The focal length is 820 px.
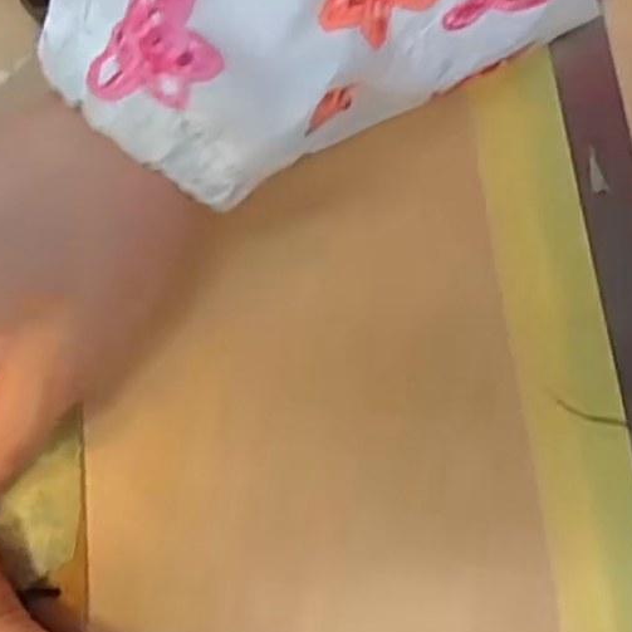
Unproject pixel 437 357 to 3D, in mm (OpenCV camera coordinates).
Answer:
(31, 10, 213)

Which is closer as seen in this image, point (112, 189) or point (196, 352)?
point (112, 189)

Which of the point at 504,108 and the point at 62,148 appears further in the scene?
the point at 504,108

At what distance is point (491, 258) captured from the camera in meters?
0.22

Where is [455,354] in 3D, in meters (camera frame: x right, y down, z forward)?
(0.035, 0.010, 0.214)

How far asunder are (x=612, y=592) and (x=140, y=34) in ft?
0.55

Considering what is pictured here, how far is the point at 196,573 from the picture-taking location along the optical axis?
20.3cm

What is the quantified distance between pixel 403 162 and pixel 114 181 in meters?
0.09

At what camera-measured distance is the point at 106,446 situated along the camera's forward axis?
209 mm

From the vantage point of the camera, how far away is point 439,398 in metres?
0.21

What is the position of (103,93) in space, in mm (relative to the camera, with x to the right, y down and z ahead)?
(-44, -46, 163)

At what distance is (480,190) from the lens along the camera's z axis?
223 mm

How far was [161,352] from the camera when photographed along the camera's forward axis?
0.690 ft

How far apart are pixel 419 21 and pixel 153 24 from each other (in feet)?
0.19

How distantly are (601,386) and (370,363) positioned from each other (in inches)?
2.25

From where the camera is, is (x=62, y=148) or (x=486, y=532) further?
(x=486, y=532)

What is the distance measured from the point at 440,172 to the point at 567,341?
55 mm

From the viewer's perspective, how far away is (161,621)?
20.2 cm

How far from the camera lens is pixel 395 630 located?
0.658 feet

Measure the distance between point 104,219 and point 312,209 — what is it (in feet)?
0.22

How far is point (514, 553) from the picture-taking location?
204 millimetres
